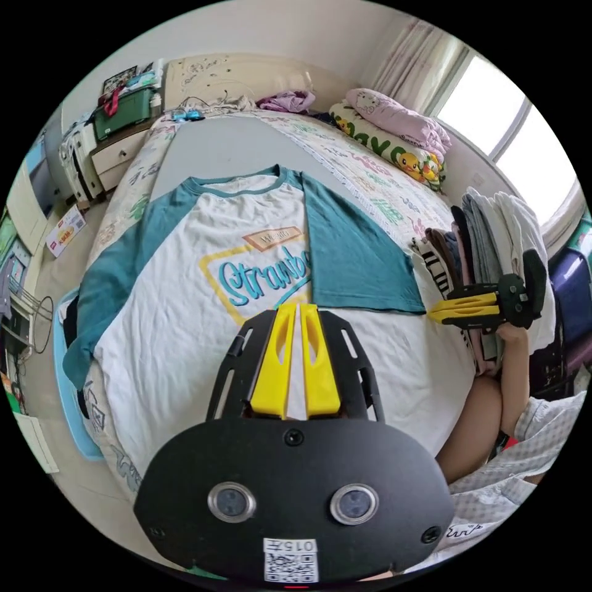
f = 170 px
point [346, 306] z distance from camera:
0.209m
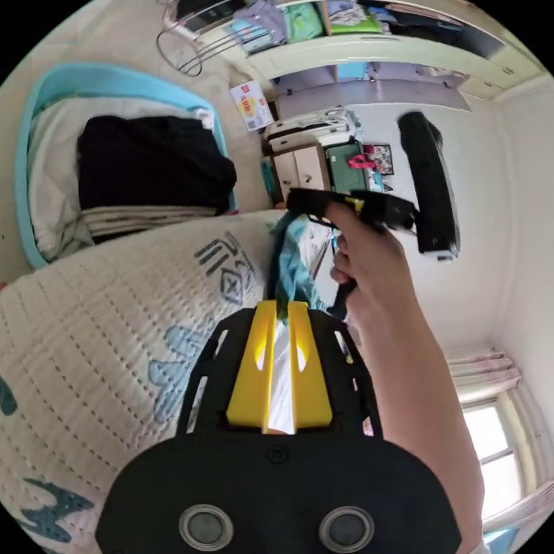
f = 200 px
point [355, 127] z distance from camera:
1.255m
